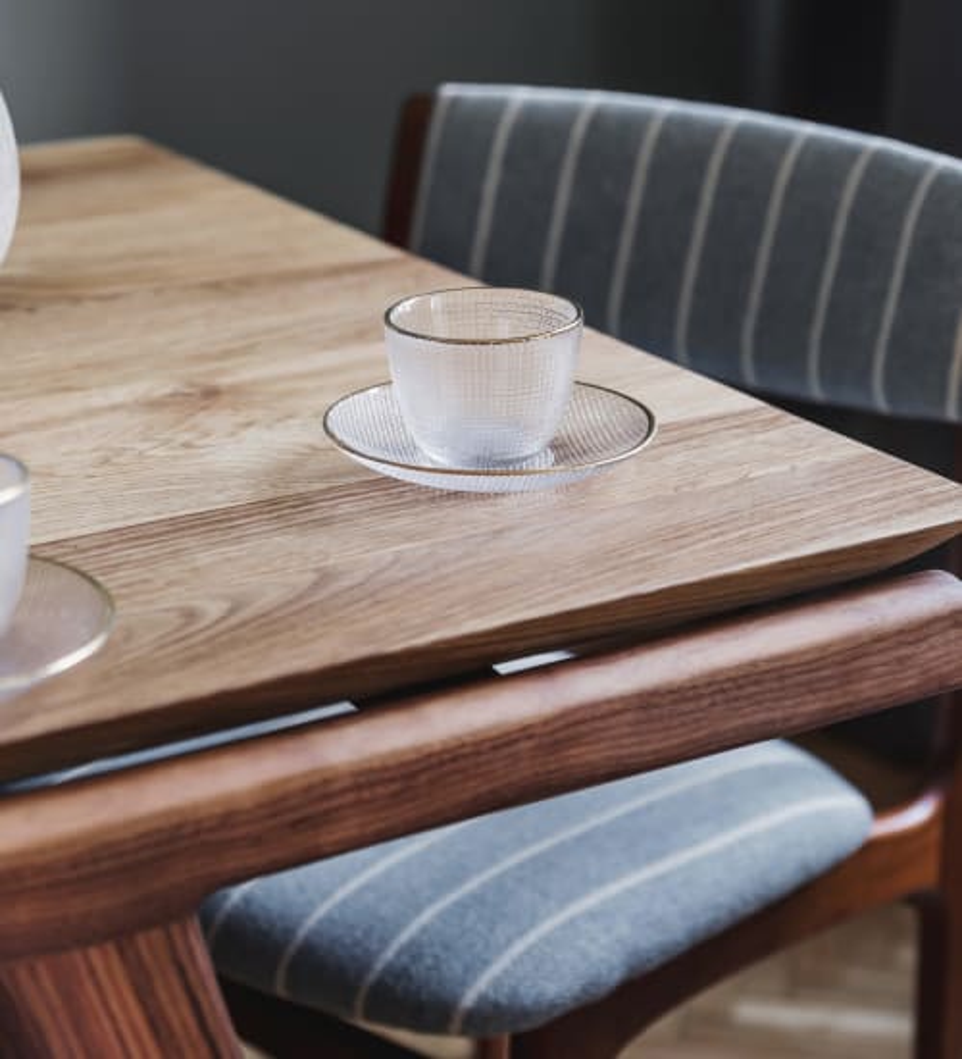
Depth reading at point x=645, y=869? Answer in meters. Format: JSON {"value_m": 1.53}
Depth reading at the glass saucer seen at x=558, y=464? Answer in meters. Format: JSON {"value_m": 1.29}
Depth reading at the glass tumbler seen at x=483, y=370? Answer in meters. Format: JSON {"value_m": 1.27}
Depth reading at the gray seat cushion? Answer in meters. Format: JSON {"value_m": 1.50}
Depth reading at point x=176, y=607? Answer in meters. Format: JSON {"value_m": 1.18}
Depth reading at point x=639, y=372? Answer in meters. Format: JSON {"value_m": 1.45}
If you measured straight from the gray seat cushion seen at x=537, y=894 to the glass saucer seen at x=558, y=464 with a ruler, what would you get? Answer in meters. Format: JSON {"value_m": 0.31}
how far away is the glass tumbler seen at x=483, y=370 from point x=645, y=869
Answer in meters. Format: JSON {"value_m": 0.39}
